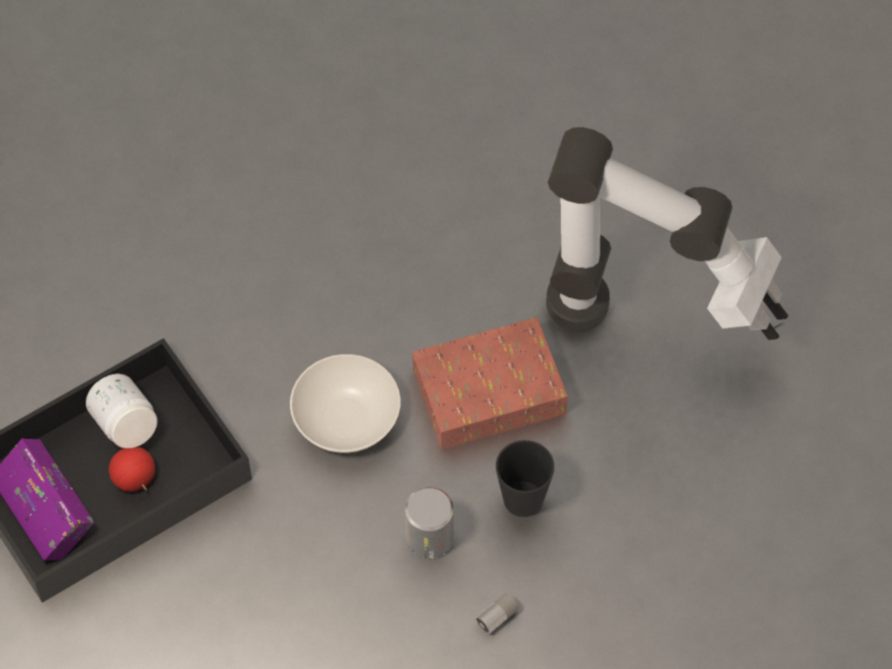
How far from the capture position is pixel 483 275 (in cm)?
408.5

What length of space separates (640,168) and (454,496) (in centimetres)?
69.6

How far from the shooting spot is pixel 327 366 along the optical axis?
3952 millimetres

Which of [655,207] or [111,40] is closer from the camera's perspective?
[655,207]

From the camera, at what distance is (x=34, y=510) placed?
3.81 meters

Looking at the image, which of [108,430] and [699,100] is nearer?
[108,430]

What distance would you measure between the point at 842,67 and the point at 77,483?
1506mm

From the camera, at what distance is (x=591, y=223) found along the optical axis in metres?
3.80

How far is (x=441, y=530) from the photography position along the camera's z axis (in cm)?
374.6

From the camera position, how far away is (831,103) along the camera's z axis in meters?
4.25

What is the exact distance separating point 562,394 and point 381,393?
0.959 ft

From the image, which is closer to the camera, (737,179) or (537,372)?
(537,372)

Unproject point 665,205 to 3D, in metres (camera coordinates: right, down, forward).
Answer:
(0.333, -0.196, 3.741)

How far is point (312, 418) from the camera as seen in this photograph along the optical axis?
12.929ft

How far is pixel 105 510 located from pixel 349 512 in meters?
0.38

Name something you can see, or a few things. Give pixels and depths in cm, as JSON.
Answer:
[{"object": "can", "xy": [429, 523], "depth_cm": 373.9}, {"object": "jar", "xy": [121, 411], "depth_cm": 381.2}]

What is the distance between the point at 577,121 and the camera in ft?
13.90

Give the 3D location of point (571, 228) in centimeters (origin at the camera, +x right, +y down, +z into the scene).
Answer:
(19.3, -16.4, 380.8)
